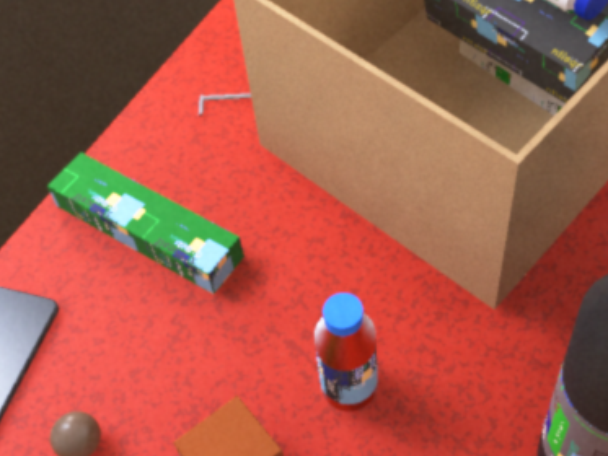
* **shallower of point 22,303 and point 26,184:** Point 22,303
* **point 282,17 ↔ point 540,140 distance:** 24 cm
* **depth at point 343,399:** 83 cm
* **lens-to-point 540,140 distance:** 71 cm
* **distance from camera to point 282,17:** 81 cm
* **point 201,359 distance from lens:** 88 cm
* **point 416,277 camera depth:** 91 cm
